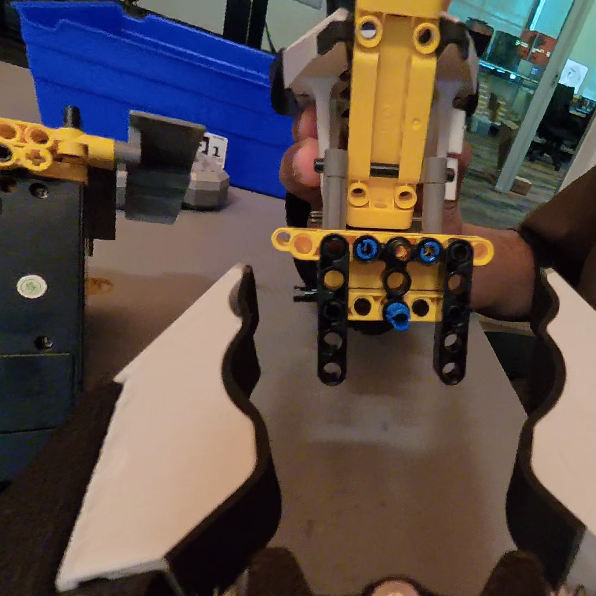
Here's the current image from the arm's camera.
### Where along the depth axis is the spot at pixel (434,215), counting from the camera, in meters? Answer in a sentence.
The distance between the lens and the spot at pixel (434,215) is 0.146 m.

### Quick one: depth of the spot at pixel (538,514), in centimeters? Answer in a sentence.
The spot at pixel (538,514) lies at roughly 6.3 cm from the camera.

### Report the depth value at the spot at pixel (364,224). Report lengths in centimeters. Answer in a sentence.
The depth of the spot at pixel (364,224) is 14.9 cm.

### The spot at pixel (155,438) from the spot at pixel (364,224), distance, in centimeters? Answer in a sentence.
The Euclidean distance from the spot at pixel (155,438) to the spot at pixel (364,224) measures 9.2 cm.

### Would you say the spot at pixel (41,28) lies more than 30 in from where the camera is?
no

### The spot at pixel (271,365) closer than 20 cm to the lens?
no

